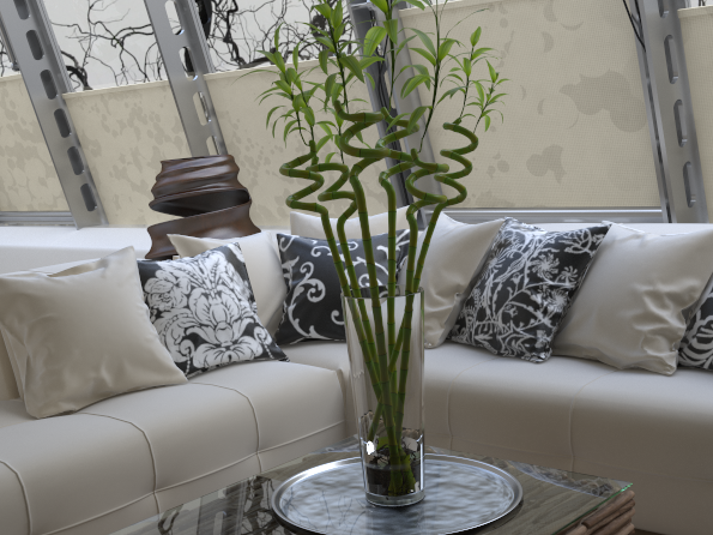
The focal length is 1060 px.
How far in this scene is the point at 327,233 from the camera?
2555 millimetres

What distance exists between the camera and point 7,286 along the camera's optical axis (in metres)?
3.58

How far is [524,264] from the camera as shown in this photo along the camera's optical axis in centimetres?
387

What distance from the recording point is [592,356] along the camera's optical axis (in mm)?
3734

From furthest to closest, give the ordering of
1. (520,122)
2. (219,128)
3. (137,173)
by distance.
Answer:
(137,173), (219,128), (520,122)

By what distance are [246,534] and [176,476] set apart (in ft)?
3.01

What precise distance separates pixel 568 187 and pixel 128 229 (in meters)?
3.40

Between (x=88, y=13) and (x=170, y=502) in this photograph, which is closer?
(x=170, y=502)

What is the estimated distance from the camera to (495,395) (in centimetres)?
354

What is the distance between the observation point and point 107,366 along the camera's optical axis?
355 centimetres

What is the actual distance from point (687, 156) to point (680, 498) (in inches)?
89.3

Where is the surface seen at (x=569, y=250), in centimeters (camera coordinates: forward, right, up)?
(382, 75, 6)

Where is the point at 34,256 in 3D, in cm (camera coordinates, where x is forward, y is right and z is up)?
(788, -244, 9)

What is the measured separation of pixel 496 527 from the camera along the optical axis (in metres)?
2.42

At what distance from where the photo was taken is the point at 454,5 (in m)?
5.42

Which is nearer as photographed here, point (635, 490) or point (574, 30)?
point (635, 490)

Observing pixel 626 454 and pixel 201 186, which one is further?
pixel 201 186

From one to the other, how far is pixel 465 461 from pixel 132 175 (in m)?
5.27

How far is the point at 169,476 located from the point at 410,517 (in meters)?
1.06

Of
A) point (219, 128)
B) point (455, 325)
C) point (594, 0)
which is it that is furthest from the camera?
point (219, 128)

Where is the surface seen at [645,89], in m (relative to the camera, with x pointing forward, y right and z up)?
(4.87, 1.28, 0.79)

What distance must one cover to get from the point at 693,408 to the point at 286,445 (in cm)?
135

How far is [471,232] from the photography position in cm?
410
